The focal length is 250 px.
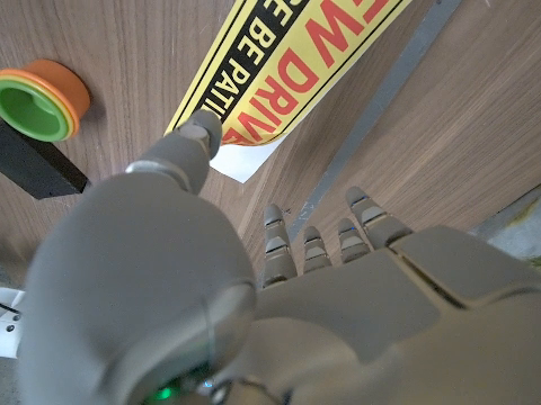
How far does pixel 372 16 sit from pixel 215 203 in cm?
26.3

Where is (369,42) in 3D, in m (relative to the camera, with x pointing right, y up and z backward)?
(0.084, 0.125, -0.212)

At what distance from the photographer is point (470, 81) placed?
23.1 cm

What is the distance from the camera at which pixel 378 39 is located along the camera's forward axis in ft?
0.70

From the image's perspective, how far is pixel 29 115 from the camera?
9.16 inches

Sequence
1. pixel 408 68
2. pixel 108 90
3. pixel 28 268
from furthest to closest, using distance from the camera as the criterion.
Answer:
pixel 28 268, pixel 108 90, pixel 408 68

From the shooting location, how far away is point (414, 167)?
0.30 meters

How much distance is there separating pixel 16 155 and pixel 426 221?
52.4 cm

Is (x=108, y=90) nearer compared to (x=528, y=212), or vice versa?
(x=108, y=90)

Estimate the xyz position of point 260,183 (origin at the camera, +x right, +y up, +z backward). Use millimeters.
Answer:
(-12, 22, -331)

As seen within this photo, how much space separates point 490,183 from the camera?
0.32 metres

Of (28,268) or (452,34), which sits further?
(28,268)

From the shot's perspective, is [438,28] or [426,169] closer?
[438,28]

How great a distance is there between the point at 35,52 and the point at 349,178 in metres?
0.33

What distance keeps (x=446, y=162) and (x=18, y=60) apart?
0.45 m

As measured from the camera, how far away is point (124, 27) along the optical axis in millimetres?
215

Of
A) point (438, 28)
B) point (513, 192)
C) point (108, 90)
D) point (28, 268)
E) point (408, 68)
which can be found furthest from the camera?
point (28, 268)

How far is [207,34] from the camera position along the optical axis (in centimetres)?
21.6

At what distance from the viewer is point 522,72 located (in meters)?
0.22

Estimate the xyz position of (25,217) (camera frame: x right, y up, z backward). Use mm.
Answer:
(-363, -21, -392)

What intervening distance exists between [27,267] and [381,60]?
0.66m

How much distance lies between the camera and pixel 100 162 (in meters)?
0.32

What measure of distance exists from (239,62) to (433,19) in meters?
0.16
